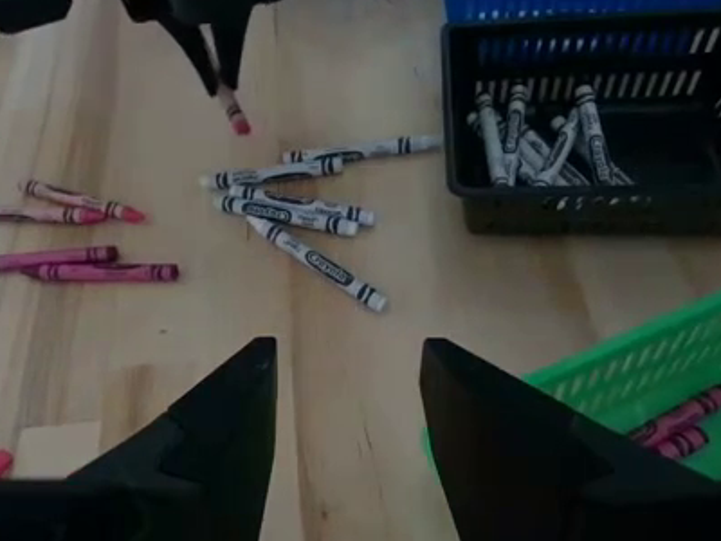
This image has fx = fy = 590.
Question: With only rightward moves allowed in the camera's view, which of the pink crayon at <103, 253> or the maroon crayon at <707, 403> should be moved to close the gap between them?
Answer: the pink crayon

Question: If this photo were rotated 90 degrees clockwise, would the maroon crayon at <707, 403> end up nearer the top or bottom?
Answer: bottom

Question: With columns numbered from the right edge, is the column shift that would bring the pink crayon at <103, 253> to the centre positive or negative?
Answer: negative

